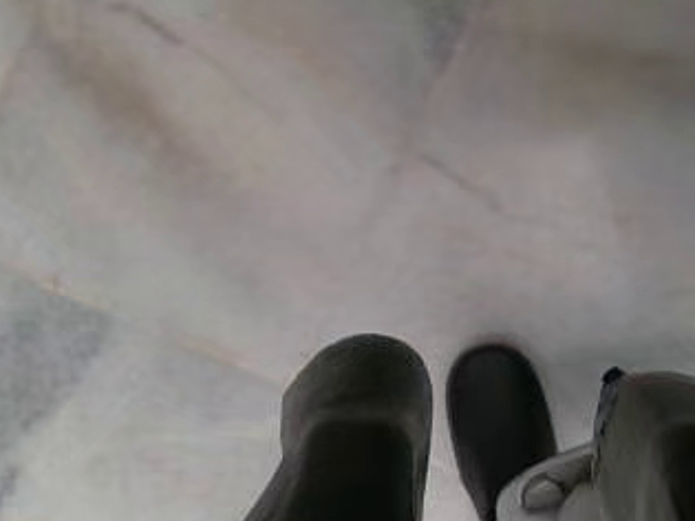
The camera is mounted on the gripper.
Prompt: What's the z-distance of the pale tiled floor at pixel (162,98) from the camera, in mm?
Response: 643 mm

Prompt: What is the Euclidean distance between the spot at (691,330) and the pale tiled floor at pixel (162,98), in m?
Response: 0.399 m

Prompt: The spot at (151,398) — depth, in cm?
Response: 64.9 cm

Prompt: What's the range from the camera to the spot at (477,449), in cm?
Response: 59.0 cm

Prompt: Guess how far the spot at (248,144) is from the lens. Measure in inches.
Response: 25.0 in

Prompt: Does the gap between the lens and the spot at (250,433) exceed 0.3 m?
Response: Yes

